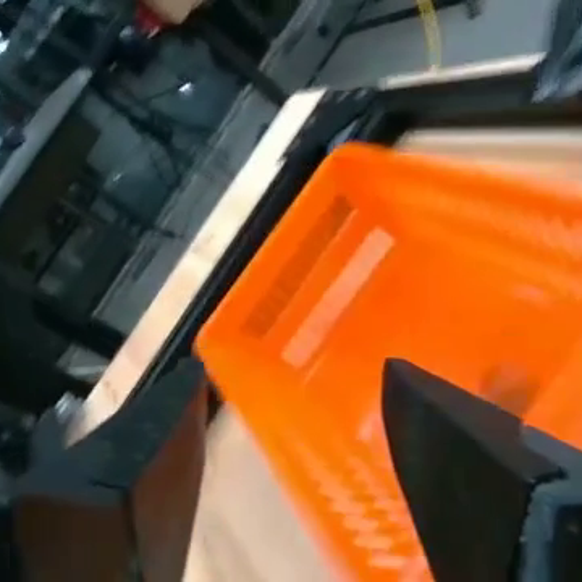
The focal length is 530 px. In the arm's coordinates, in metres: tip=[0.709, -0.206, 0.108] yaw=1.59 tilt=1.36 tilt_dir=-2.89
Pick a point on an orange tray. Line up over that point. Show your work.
Orange tray: pixel (437, 307)
Going straight down, the gripper lands at: (538, 534)
Offset right in the picture ≈ 0.002 m
Offset up in the picture ≈ 0.093 m
Picture right, in the arm's axes = (cos(yaw), sin(yaw)) = (cos(1.59), sin(1.59)) = (-0.019, 1.000)
Picture up, in the arm's axes = (-sin(yaw), cos(yaw)) = (-1.000, -0.019)
Move = offset right × picture right + offset up × picture up = 0.002 × (-0.019, 1.000) + 0.093 × (-1.000, -0.019) = (-0.093, 0.000) m
Goal = tip + move = (0.709, -0.206) + (-0.093, 0.000) = (0.616, -0.206) m
Distance to move = √((-0.093)² + 0.000²) = 0.093 m
Lined up to begin with (within 0.02 m)? 0.093 ≥ 0.02, so no
